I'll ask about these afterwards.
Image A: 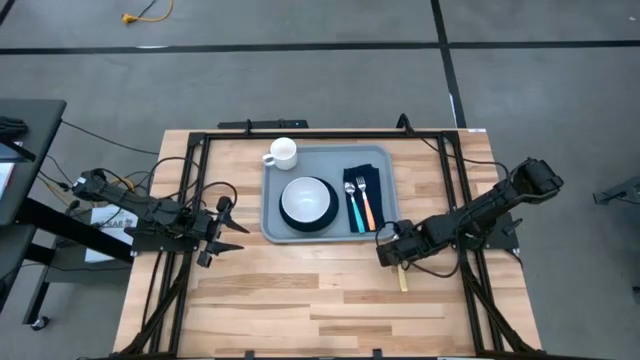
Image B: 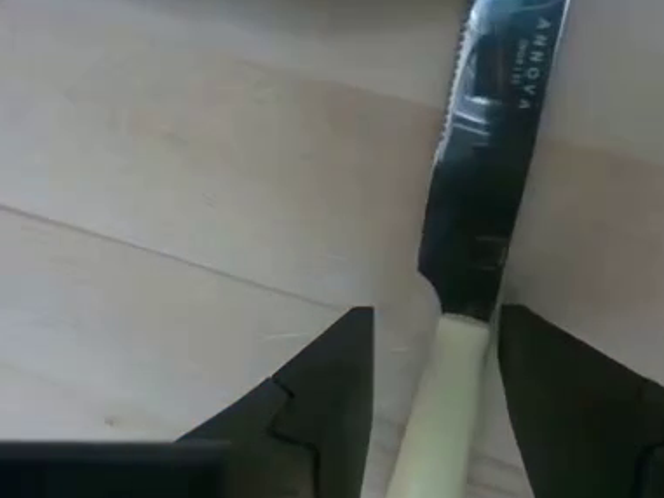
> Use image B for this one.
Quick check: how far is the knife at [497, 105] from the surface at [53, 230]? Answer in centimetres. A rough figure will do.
Around 9 centimeters, point to point.
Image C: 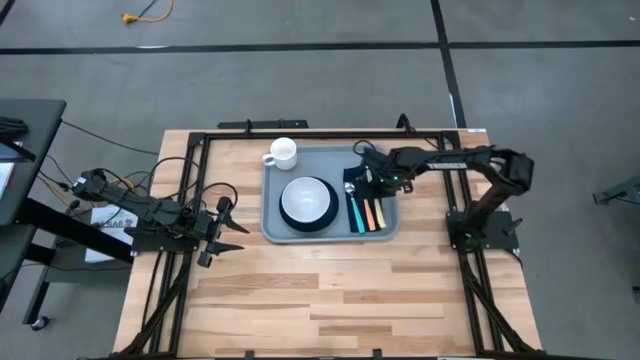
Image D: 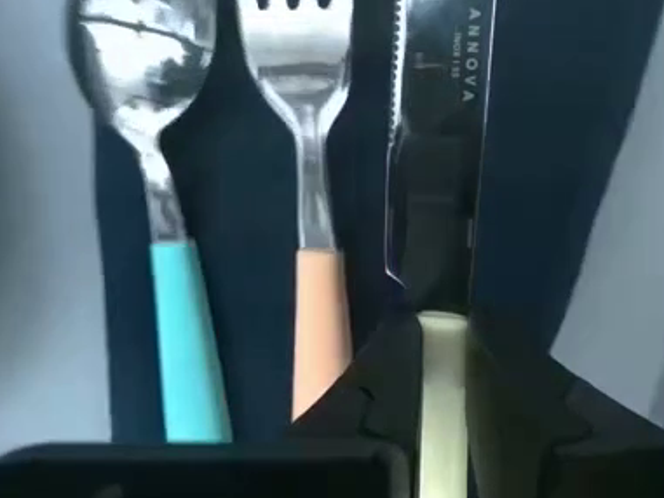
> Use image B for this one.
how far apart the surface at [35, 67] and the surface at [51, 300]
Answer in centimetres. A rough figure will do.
Just about 5 centimeters.
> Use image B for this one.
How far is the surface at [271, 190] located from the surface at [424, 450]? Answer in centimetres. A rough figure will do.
6 centimeters
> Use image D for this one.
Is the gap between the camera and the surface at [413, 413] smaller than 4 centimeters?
no
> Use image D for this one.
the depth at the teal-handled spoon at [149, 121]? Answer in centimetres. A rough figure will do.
Somewhere near 14 centimeters.
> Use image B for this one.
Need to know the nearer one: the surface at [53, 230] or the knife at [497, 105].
The knife at [497, 105] is closer to the camera.
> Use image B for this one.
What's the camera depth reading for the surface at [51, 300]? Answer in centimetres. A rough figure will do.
I'd say 13 centimeters.
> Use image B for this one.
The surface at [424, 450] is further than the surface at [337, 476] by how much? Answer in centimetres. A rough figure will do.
Approximately 4 centimeters.
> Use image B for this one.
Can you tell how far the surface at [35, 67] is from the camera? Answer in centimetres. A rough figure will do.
11 centimeters from the camera.
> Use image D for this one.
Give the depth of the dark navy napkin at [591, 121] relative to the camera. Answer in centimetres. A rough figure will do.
It's about 11 centimeters away.
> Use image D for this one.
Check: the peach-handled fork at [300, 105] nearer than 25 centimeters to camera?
yes
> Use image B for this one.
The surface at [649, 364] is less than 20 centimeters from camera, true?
yes
